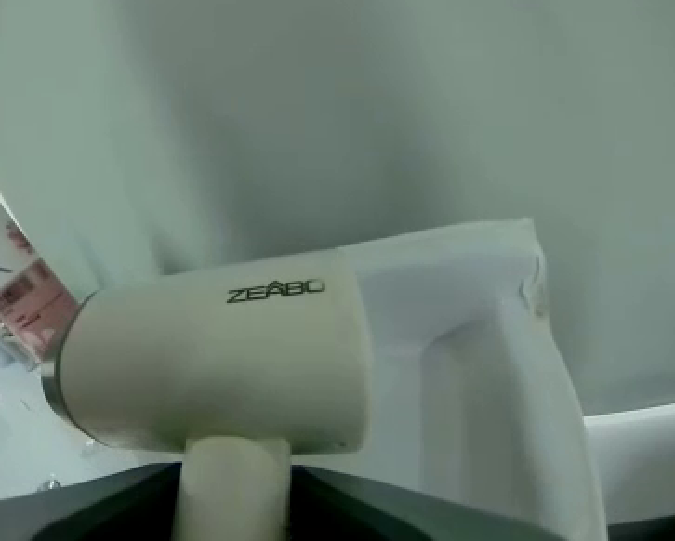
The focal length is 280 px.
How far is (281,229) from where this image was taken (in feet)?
0.944

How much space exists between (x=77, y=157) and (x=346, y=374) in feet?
1.395

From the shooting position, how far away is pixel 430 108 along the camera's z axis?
0.221 metres

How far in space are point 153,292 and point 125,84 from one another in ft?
0.951

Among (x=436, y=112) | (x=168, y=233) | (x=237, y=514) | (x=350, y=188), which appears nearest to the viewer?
(x=237, y=514)

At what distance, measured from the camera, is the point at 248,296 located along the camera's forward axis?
0.263ft

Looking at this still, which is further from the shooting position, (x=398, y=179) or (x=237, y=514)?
(x=398, y=179)

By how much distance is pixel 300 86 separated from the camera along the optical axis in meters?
0.222

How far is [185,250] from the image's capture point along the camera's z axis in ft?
1.036

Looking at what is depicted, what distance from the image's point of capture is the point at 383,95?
0.724ft

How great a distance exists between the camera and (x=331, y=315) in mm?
80

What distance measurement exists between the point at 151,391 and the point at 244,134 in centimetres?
24.4

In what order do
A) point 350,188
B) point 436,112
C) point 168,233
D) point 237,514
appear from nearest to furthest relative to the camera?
point 237,514 < point 436,112 < point 350,188 < point 168,233

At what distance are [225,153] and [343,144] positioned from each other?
4.29 inches

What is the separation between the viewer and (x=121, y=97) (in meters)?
0.228

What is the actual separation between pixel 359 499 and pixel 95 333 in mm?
98

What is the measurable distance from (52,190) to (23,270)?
0.947 feet

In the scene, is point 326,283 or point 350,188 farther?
point 350,188

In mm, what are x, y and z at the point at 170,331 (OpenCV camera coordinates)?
(-49, 17, 71)

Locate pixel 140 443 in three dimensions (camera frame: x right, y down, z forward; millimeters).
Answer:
(-62, 56, 64)

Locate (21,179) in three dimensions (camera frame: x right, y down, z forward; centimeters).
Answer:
(-50.4, -19.7, 28.5)

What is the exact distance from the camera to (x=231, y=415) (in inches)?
2.61

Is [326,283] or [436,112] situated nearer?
[326,283]
